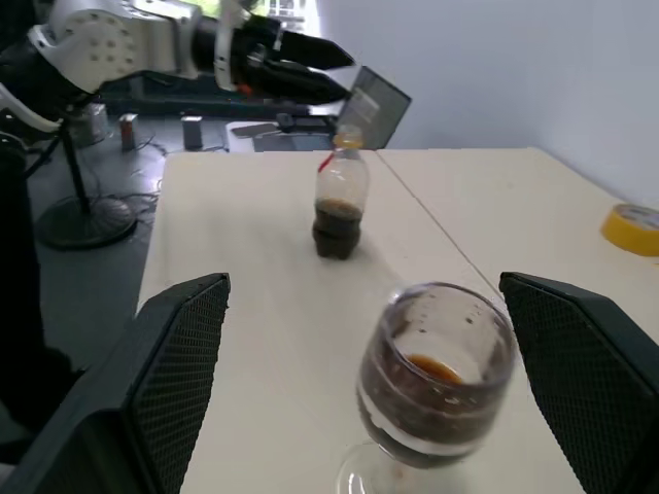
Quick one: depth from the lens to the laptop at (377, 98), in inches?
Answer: 35.6 in
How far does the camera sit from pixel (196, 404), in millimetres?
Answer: 77 mm
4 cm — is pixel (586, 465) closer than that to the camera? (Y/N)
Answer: N
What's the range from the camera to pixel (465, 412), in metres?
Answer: 0.165 m
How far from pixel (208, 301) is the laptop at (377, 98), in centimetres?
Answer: 89.6 cm
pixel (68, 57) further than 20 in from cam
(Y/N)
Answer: N
